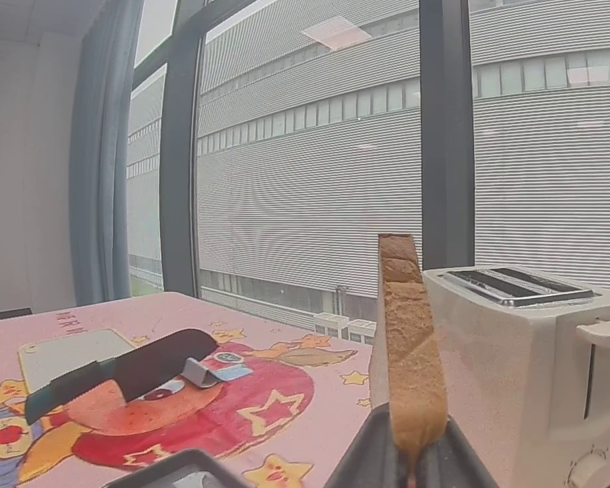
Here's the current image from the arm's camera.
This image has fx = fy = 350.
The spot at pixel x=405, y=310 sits 0.1 meters from the camera.
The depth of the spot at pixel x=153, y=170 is 2.1 meters.
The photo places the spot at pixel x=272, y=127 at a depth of 1.3 meters.
